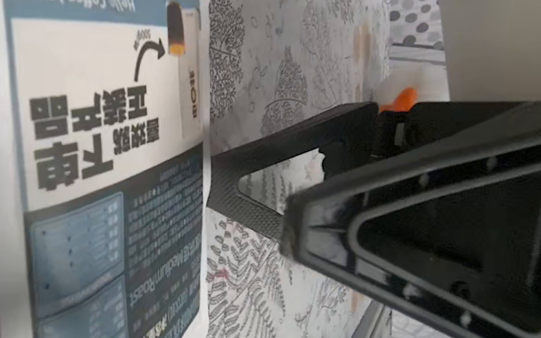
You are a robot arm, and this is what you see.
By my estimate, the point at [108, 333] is 107 millimetres from the camera.
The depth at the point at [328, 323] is 378 millimetres.
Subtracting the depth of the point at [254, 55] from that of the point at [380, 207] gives -95 millimetres.
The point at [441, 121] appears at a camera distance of 181 millimetres.
